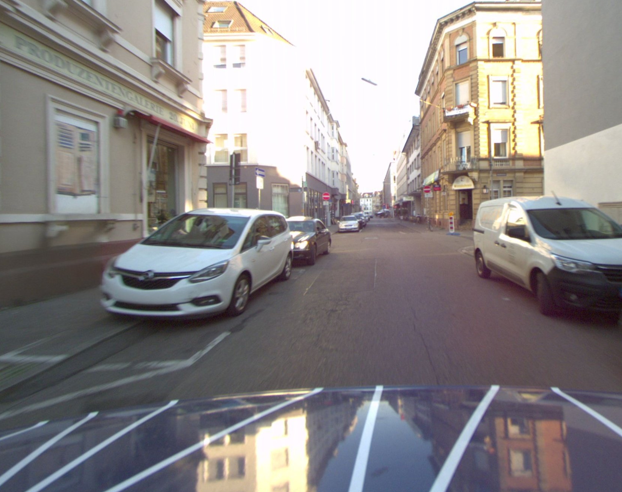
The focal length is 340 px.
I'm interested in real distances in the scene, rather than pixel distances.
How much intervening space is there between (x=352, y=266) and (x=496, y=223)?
492 centimetres

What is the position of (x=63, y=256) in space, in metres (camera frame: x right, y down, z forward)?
(-4.20, 0.13, 7.09)

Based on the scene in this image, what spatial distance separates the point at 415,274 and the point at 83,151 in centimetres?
783

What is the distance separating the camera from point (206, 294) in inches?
199

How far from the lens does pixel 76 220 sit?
7.98 metres

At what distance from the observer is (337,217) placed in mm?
58394

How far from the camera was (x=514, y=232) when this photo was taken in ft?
17.9

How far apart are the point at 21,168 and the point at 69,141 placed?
47.4 inches

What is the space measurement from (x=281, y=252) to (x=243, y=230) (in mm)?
1399

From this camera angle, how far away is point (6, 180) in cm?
658

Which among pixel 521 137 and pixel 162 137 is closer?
pixel 162 137

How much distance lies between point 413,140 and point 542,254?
159 ft

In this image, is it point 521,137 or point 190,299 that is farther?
point 521,137

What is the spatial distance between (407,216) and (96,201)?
55880mm

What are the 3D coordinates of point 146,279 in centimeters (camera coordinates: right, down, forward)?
(-206, 41, 508)

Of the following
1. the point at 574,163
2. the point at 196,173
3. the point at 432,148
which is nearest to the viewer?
the point at 574,163

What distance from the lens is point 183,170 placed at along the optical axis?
11.5 meters

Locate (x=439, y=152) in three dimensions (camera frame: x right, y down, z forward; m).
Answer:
(12.10, -8.58, 29.54)

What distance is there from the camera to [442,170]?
2728cm

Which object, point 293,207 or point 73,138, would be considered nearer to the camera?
point 73,138

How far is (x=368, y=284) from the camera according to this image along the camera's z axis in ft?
25.2

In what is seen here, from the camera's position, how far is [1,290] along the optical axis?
6.30 m

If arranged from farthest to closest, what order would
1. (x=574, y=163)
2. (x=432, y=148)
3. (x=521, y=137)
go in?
1. (x=432, y=148)
2. (x=521, y=137)
3. (x=574, y=163)
